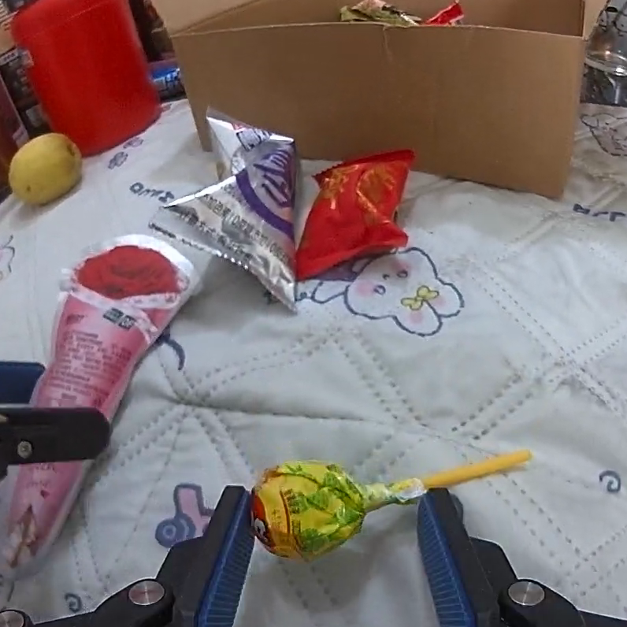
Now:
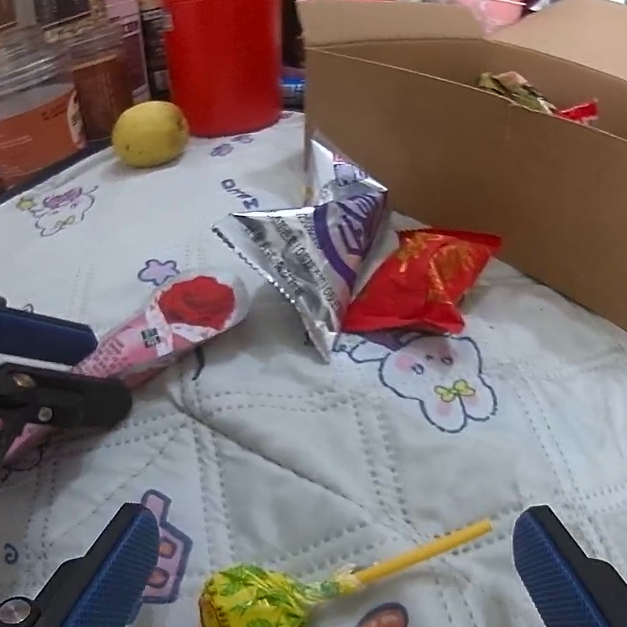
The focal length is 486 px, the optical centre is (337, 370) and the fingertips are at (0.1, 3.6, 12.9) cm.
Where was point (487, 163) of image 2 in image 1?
[377, 87]
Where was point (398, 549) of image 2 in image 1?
[427, 447]
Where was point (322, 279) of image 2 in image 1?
[264, 238]
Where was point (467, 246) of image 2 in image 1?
[384, 167]
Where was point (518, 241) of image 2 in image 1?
[429, 149]
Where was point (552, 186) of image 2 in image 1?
[444, 90]
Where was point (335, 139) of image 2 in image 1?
[228, 110]
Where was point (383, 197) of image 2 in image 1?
[292, 147]
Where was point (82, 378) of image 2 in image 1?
[54, 411]
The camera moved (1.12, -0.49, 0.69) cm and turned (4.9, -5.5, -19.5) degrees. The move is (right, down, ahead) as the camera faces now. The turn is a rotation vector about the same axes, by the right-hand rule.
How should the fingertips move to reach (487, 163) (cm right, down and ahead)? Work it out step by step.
Same point in image 1: (377, 87)
Lens distortion: too large to triangulate
Depth ≈ 20.7 cm
Right of the camera ≈ 7.1 cm
Down from the camera ≈ -9.8 cm
Offset = (right, down, depth) - fingertips = (7.1, -9.8, 20.7) - (0.1, 3.6, 12.9) = (7.0, -13.4, 7.8) cm
Between the fingers? no
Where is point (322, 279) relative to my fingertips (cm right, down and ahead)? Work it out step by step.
Same point in image 1: (264, 238)
Lens distortion: small
Without the rotation = (264, 238) rotated by (-4.9, 5.5, 19.5) degrees = (351, 273)
Disparity in x = 351 - 322 = 29 px
Pixels from centre = 351 - 337 = 14 px
Depth = (focal length * move right - pixels from centre * move ahead) / disparity = (486 * 1.12 - 14 * 0.69) / 29 = (544.32 - 9.66) / 29 = 534.66 / 29 = 18.4 cm
Right of the camera = (x - centre x) * depth / focal length = (322 - 337) * 18.4 / 486 = -0.6 cm
Down from the camera = (y - centre y) * depth / focal length = (279 - 370) * 18.4 / 486 = -3.4 cm
Offset = (right, down, depth) - fingertips = (-0.6, -3.4, 18.4) - (0.1, 3.6, 12.9) = (-0.7, -7.0, 5.5) cm
Between the fingers? no
